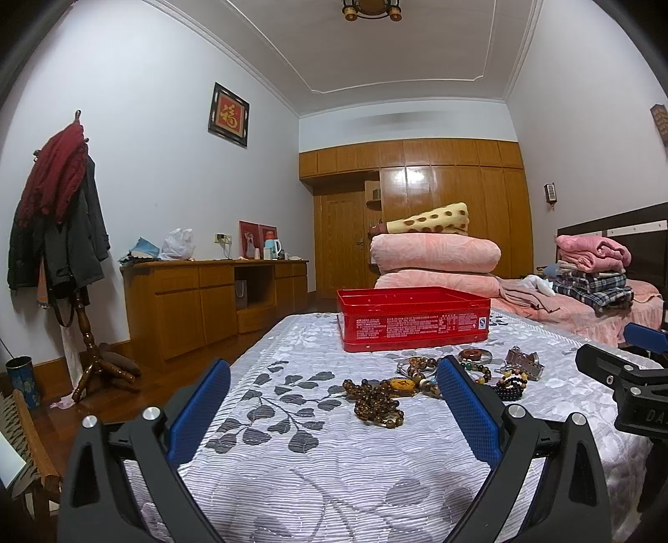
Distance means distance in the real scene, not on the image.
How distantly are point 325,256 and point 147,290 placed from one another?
10.940 feet

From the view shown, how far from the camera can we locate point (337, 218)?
4291mm

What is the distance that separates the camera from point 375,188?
3.772 metres

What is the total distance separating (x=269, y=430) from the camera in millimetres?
171

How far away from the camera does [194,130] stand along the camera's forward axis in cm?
186.3

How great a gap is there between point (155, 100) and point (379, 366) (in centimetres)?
251.4

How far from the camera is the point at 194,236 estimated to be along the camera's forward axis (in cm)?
205.3

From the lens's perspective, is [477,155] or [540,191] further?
[477,155]

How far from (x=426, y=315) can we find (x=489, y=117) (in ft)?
14.385

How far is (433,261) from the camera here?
1136 mm

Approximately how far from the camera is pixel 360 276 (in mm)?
4194

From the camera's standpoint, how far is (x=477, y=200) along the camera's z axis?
311.1cm

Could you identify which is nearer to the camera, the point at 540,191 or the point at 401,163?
the point at 540,191

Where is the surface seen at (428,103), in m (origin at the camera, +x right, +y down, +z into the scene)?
(1.521, -2.927, 3.178)

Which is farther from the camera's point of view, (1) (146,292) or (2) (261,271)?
(2) (261,271)

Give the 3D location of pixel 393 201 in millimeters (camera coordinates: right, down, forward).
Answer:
(848, -1207, 3507)

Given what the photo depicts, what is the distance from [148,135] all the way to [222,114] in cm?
105.1
